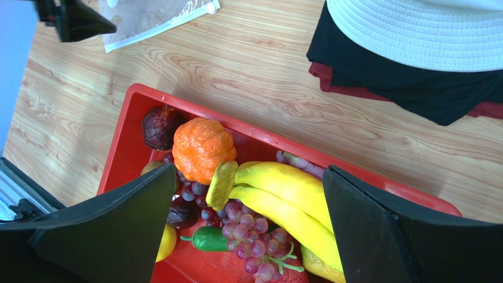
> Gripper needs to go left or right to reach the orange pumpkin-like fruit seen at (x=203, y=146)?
left
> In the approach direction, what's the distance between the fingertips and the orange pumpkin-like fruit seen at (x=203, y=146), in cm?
9.4 centimetres
